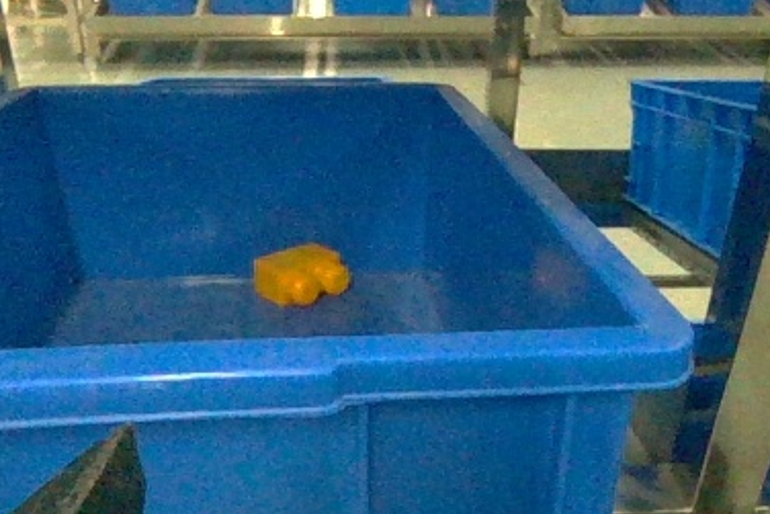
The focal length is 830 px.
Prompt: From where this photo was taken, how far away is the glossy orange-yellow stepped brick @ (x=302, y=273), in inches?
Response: About 26.2 in

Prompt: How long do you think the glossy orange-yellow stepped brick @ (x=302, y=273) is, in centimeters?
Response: About 7.8 cm

